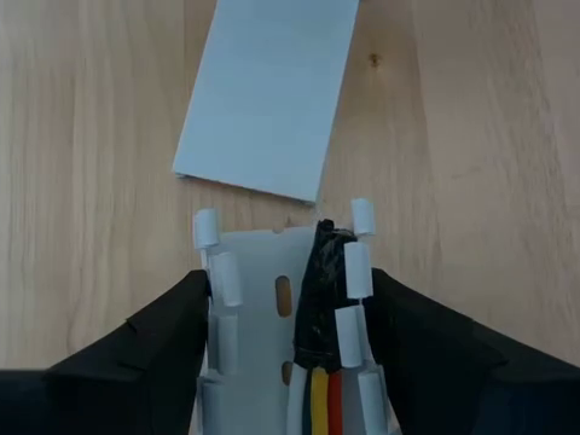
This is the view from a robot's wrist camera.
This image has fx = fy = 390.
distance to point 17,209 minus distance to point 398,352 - 39 mm
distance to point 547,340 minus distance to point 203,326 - 35 mm
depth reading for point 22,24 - 136 mm
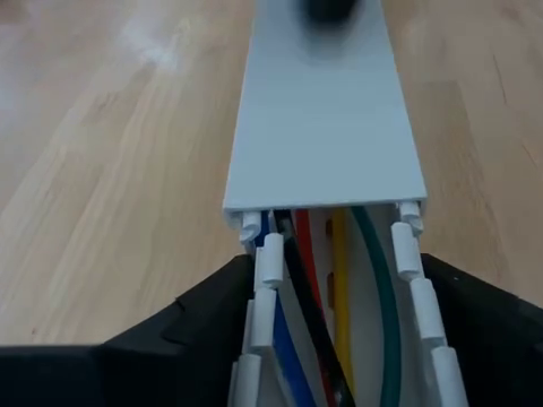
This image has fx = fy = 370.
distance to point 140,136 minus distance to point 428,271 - 102 mm
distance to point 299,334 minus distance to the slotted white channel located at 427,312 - 33 mm
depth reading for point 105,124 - 205 mm
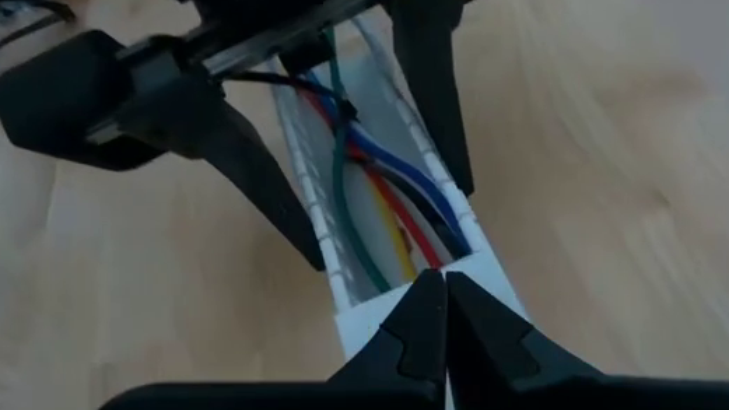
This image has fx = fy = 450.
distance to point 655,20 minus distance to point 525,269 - 38 mm
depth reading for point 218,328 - 213 mm
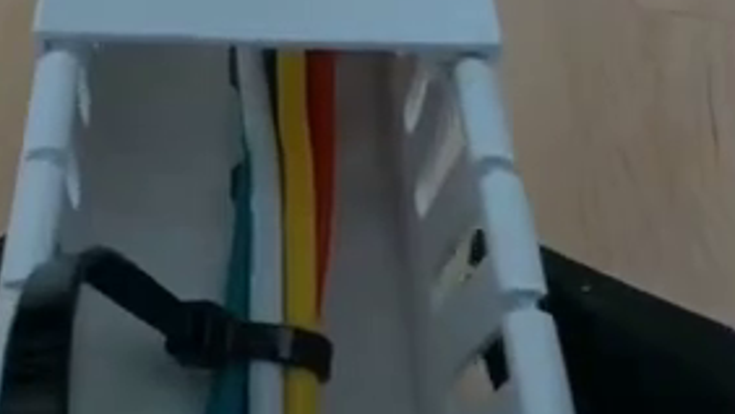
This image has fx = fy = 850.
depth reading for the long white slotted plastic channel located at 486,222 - 94 mm
